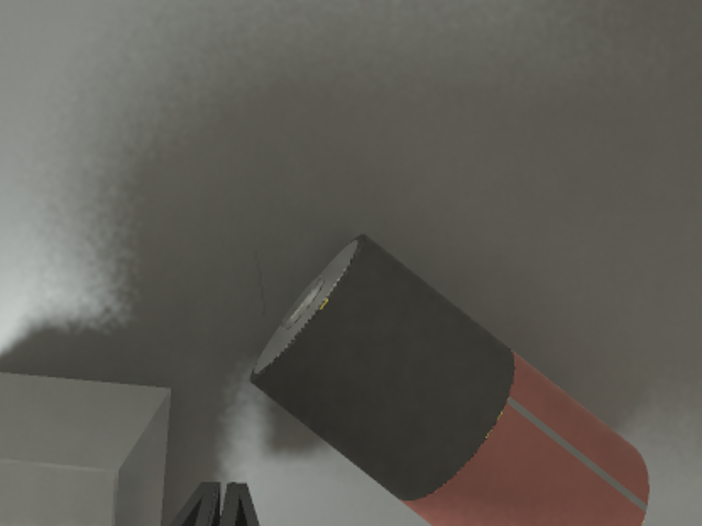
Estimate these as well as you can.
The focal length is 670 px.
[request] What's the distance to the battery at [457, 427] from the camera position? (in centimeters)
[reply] About 10.8 centimeters.
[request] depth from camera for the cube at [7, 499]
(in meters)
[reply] About 0.097 meters.
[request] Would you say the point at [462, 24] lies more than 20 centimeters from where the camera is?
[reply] No.
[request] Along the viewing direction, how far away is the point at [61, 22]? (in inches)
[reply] About 5.0 inches.
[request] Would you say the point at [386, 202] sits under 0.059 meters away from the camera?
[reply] No.
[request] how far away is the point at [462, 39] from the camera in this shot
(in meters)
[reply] About 0.133 meters.
